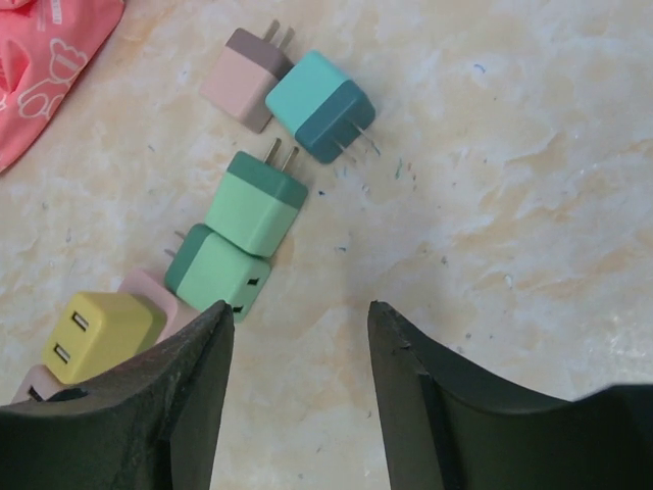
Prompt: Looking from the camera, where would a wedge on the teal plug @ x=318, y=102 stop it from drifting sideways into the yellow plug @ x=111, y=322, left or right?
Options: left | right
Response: left

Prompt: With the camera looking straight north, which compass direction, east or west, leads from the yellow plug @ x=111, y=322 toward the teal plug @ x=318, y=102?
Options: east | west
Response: east

